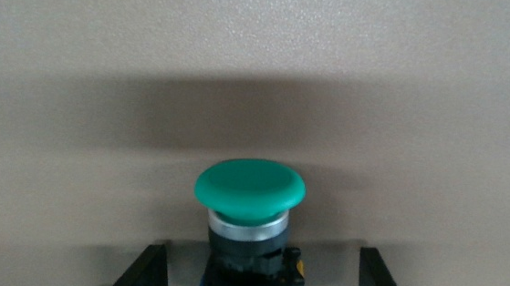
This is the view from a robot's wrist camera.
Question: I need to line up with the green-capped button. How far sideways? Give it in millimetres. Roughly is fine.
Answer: left 4 mm

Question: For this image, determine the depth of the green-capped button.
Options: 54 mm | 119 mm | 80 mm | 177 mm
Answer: 119 mm

